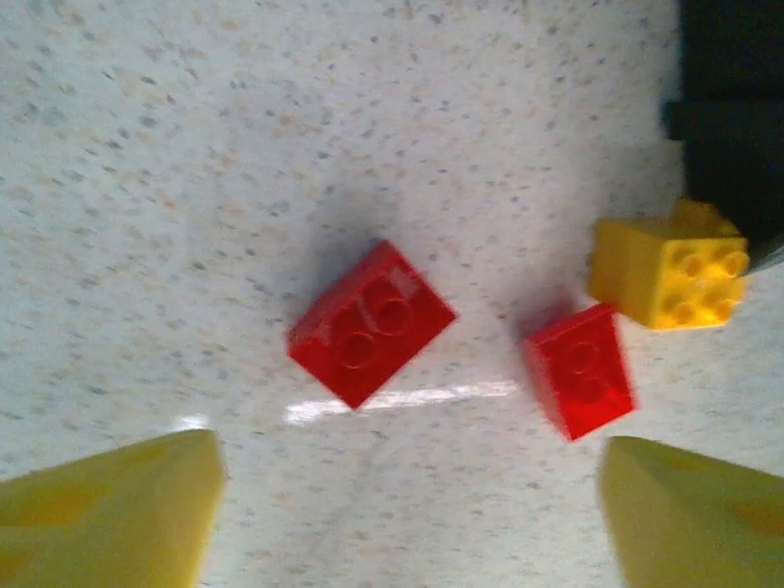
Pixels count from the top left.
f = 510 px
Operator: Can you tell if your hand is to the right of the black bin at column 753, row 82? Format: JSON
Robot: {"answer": false}
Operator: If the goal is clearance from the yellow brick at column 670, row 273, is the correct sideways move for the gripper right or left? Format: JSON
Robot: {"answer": "left"}
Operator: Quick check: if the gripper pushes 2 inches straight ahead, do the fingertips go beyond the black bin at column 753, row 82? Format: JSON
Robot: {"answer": false}
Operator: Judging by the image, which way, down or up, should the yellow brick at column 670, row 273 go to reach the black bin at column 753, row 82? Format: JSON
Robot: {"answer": "up"}
